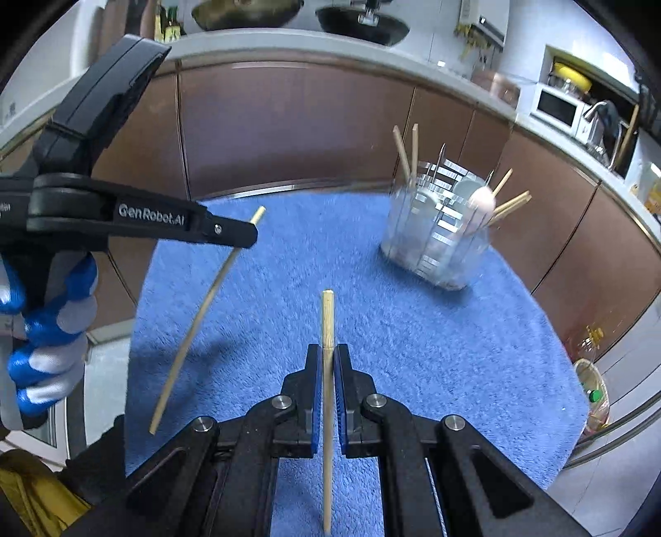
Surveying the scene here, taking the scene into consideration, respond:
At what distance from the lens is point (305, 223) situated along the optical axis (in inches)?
15.64

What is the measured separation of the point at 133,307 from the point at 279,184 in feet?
1.72

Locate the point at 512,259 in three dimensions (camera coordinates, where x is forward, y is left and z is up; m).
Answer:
(0.911, -0.831, 0.125)

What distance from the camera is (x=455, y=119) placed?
23.13 inches

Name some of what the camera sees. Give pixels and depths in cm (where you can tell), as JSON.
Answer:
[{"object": "blue towel", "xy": [413, 351], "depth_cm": 26.1}, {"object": "clear holder", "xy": [440, 231]}]

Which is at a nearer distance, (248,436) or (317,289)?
(248,436)

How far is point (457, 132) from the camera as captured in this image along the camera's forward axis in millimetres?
631

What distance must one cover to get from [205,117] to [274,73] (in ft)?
0.52

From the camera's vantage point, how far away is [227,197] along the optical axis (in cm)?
51.4

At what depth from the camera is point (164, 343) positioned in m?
0.23

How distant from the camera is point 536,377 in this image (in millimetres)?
241

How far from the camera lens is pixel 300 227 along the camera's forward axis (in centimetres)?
38.8

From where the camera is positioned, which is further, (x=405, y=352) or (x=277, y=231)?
(x=277, y=231)

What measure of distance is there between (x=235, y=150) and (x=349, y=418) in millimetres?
530

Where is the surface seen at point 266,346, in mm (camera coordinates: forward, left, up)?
(246, 61, -60)

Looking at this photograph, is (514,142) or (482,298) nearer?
(482,298)

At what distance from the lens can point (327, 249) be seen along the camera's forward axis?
1.176 ft

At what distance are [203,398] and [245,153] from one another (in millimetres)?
468
